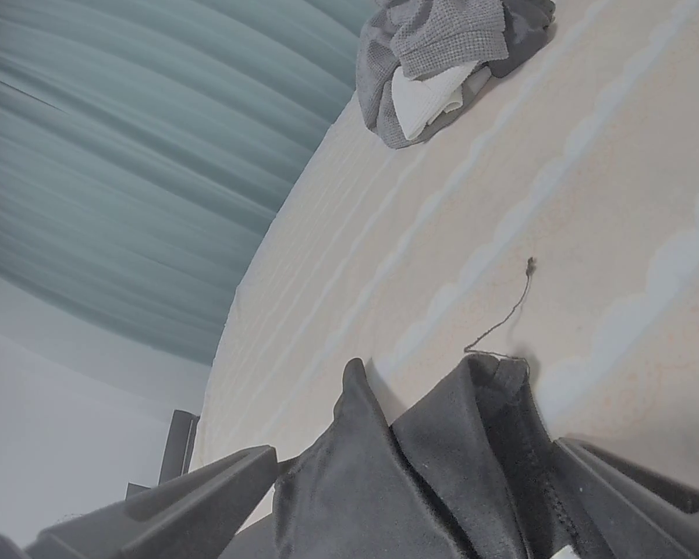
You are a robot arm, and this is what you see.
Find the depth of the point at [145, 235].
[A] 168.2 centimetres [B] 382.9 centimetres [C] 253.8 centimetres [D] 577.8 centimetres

[A]

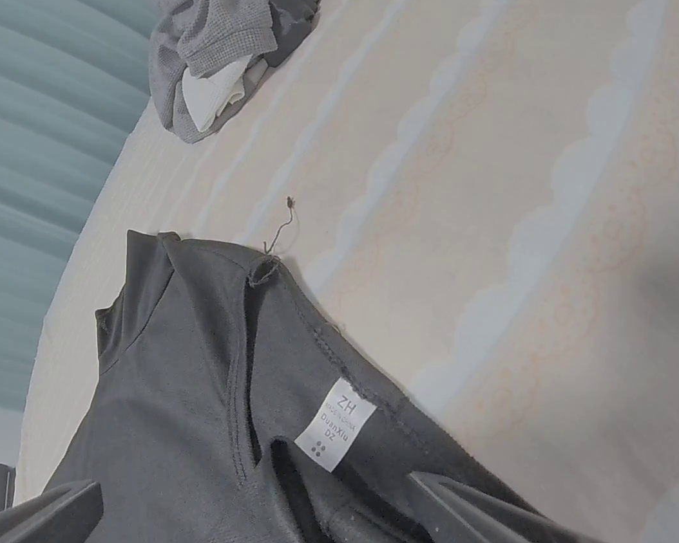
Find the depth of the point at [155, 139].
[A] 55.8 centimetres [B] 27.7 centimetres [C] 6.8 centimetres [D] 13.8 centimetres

[A]

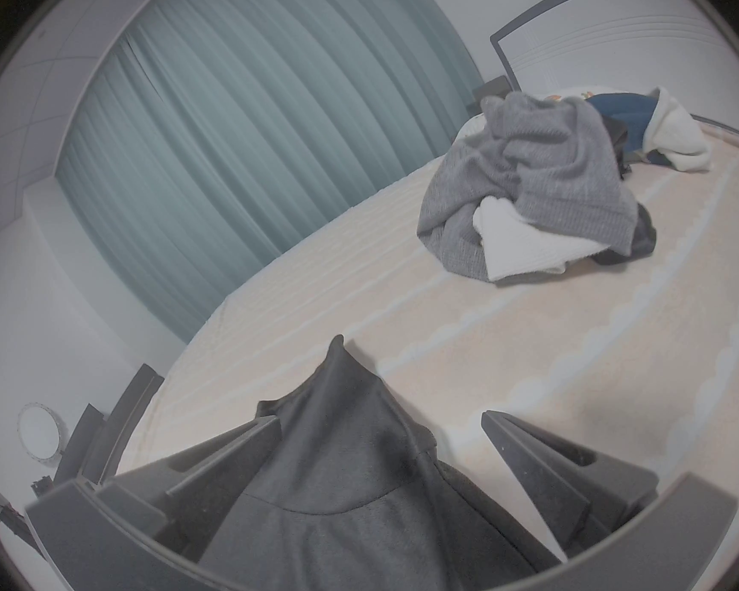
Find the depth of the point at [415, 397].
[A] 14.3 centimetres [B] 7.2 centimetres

[A]

